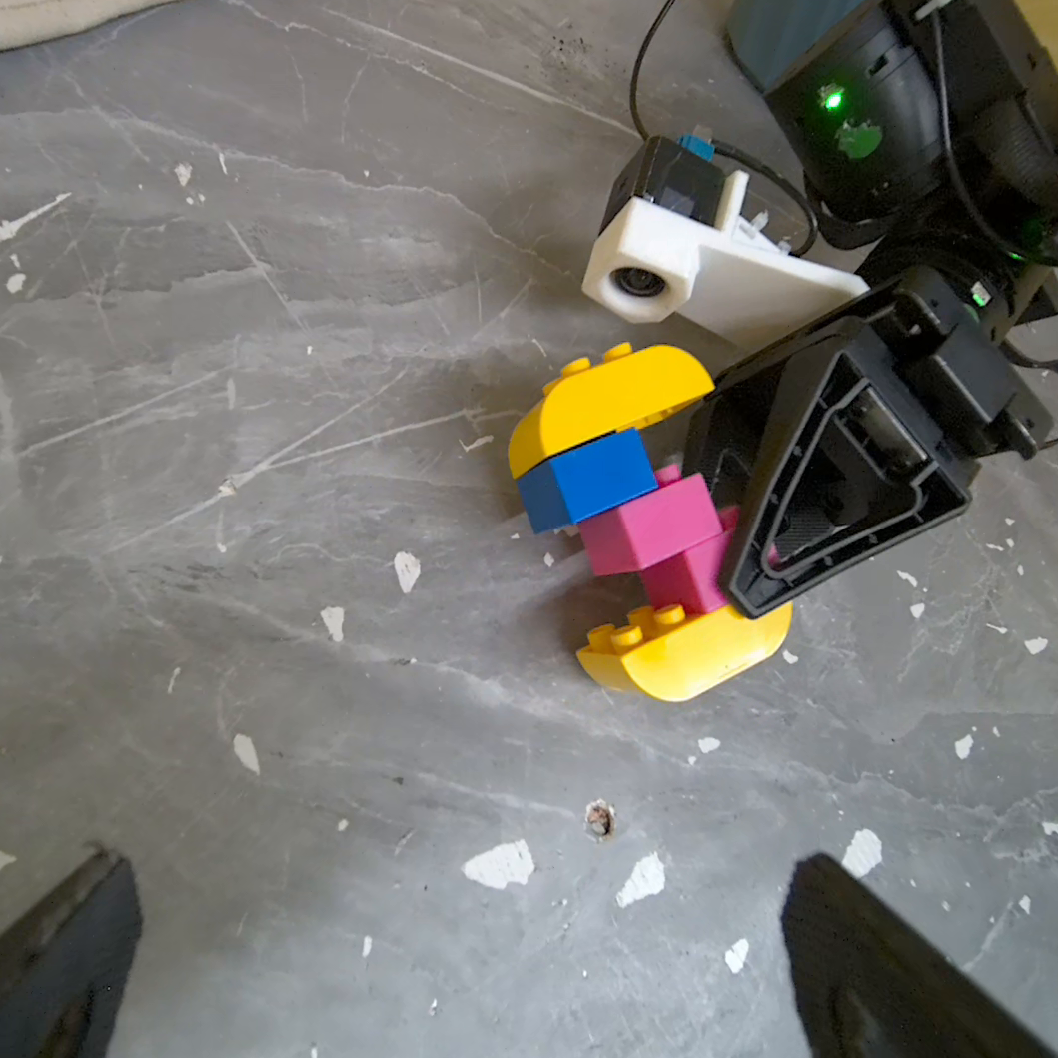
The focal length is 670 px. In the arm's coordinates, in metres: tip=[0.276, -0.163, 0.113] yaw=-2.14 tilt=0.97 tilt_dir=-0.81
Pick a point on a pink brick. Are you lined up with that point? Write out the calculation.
Pink brick: pixel (641, 532)
Going straight down, the gripper lands at: (327, 879)
Offset right in the image ≈ 0.082 m
Offset up in the image ≈ 0.089 m
Image right, in the arm's axes = (cos(yaw), sin(yaw)) = (cos(-2.14), sin(-2.14)) = (-0.539, -0.842)
Image up, in the arm's axes = (-sin(yaw), cos(yaw)) = (0.842, -0.539)
Move = offset right × image right + offset up × image up = 0.082 × (-0.539, -0.842) + 0.089 × (0.842, -0.539) = (0.031, -0.117) m
New position = tip + move = (0.276, -0.163) + (0.031, -0.117) = (0.307, -0.280) m
Length of the move = √(0.031² + (-0.117)²) = 0.121 m
Lined up (within 0.02 m)? 0.121 ≥ 0.02, so no
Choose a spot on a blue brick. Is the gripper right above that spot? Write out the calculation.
Blue brick: pixel (588, 478)
Going straight down, the gripper lands at: (327, 879)
Offset right in the image ≈ 0.066 m
Offset up in the image ≈ 0.105 m
Image right, in the arm's axes = (cos(yaw), sin(yaw)) = (cos(-2.14), sin(-2.14)) = (-0.539, -0.842)
Image up, in the arm's axes = (-sin(yaw), cos(yaw)) = (0.842, -0.539)
Move = offset right × image right + offset up × image up = 0.066 × (-0.539, -0.842) + 0.105 × (0.842, -0.539) = (0.053, -0.112) m
New position = tip + move = (0.276, -0.163) + (0.053, -0.112) = (0.329, -0.275) m
Length of the move = √(0.053² + (-0.112)²) = 0.124 m
Lined up (within 0.02 m)? 0.124 ≥ 0.02, so no
